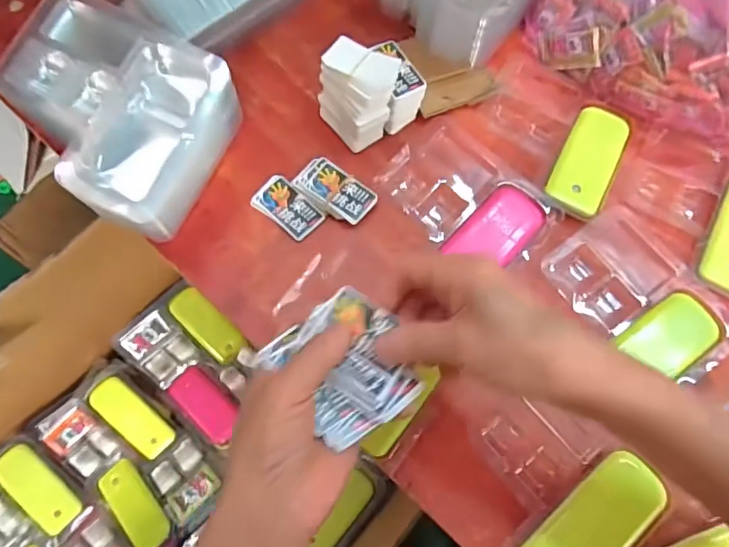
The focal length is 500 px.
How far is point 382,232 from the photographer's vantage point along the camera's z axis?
395 millimetres

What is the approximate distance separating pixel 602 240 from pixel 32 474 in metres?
0.632

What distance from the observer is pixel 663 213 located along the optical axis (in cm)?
40.5

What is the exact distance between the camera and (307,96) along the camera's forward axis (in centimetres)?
44.4

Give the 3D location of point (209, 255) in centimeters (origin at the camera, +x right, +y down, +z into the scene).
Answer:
(-11.8, -1.4, 38.0)

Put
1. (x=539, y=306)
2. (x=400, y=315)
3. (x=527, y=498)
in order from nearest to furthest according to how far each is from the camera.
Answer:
(x=539, y=306) < (x=400, y=315) < (x=527, y=498)

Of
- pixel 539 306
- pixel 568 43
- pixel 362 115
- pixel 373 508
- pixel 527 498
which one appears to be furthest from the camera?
pixel 373 508

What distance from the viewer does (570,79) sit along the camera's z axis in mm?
445

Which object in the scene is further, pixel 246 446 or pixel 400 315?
pixel 400 315

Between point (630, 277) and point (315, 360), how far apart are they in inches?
10.14

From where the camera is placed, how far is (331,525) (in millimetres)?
555

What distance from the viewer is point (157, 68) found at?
0.349 metres

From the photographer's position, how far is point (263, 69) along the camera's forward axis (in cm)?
45.0

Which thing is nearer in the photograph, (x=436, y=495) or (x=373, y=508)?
(x=436, y=495)

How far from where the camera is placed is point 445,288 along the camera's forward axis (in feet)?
0.824

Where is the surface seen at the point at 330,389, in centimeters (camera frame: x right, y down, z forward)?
(-1.9, 6.4, 27.5)

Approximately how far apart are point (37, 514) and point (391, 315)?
20.56 inches

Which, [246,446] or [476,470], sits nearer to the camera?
[246,446]

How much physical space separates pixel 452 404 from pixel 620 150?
0.255 metres

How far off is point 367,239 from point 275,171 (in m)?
0.097

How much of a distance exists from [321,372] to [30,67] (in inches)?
11.45

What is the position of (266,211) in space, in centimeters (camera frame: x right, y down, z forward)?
(-7.8, -4.9, 39.6)

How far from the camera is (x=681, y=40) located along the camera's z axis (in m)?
0.372
